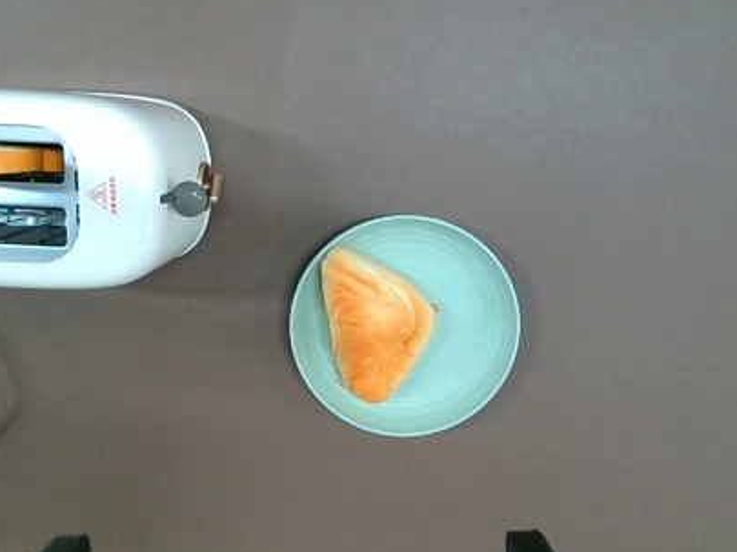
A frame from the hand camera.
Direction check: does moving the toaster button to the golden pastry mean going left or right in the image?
Right.
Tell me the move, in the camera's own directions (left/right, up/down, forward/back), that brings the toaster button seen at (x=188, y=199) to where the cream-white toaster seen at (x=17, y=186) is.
Left: 4.3 inches, up: 0.3 inches and back: 0.6 inches.
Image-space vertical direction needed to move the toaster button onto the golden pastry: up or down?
Down.
